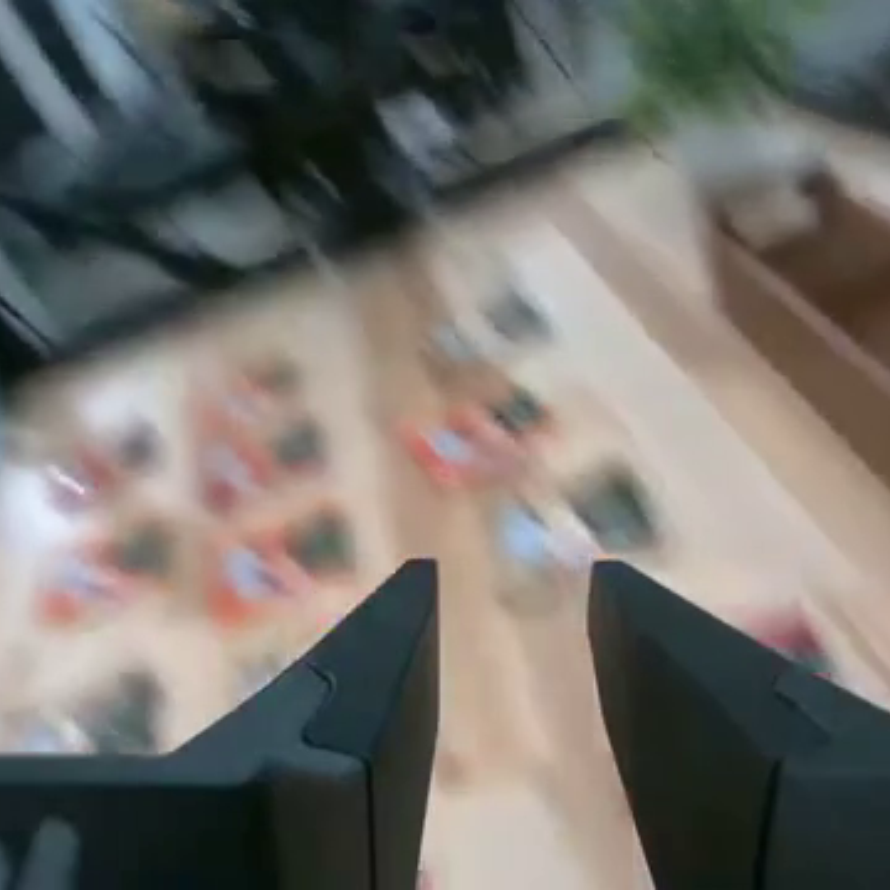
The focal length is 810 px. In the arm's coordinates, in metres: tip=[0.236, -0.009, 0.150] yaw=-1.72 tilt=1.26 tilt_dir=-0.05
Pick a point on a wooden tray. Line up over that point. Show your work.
Wooden tray: at (856, 285)
Going straight down, the gripper lands: below the image
Error right in the image ~ 0.148 m
Error up in the image ~ 0.264 m
Image right, in the arm's axes = (cos(yaw), sin(yaw)) = (cos(-1.72), sin(-1.72)) = (-0.149, -0.989)
Image up, in the arm's axes = (-sin(yaw), cos(yaw)) = (0.989, -0.149)
Move = error right * image right + error up * image up = 0.148 * (-0.149, -0.989) + 0.264 * (0.989, -0.149) = (0.239, -0.186) m
Target = tip + move = (0.236, -0.009) + (0.239, -0.186) = (0.475, -0.195) m
Length of the move = sqrt(0.239**2 + (-0.186)**2) = 0.303 m
Lined up before the move (within 0.02 m)? 0.303 >= 0.02, so no
